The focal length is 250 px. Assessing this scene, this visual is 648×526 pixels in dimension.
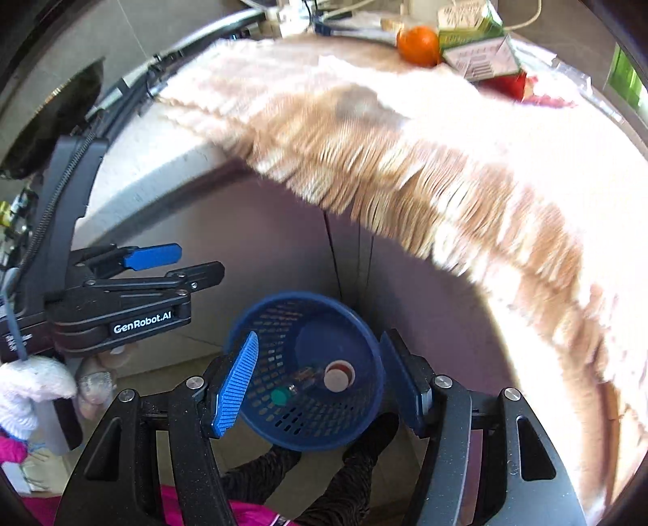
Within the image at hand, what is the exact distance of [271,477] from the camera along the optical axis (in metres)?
0.48

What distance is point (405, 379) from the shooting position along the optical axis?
8.1 centimetres

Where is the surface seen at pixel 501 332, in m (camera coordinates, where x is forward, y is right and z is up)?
(0.082, 0.077, -0.027)

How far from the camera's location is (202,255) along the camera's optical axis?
0.32 meters

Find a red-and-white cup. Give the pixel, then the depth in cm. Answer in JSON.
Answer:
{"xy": [338, 376], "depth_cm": 51.0}

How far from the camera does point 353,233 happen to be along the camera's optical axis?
1.315ft

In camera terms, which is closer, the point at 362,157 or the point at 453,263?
the point at 453,263

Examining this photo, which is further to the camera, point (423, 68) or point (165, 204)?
point (165, 204)

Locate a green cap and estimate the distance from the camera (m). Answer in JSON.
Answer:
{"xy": [279, 397], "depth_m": 0.411}

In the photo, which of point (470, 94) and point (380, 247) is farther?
point (380, 247)

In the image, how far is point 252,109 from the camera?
156mm

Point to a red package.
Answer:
[506, 84]

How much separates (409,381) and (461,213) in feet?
0.25

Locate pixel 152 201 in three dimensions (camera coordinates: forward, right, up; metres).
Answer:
(0.185, -0.153, 0.062)

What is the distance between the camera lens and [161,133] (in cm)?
18.3

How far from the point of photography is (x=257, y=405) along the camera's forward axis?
1.233 ft

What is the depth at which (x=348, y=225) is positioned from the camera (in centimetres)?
37.7

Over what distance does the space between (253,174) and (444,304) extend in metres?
0.21

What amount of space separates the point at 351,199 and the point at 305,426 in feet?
1.25

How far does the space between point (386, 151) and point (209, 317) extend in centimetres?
52.5

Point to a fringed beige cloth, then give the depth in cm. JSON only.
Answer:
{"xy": [405, 153], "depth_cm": 11.5}
